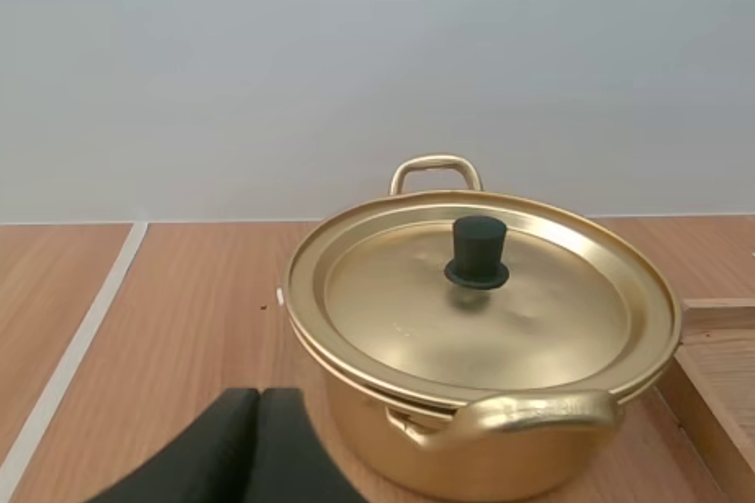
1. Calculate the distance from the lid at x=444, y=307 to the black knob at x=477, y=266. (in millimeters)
~25 mm.
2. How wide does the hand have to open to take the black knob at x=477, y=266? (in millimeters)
~21 mm.
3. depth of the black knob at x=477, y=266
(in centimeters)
~27.4 cm.
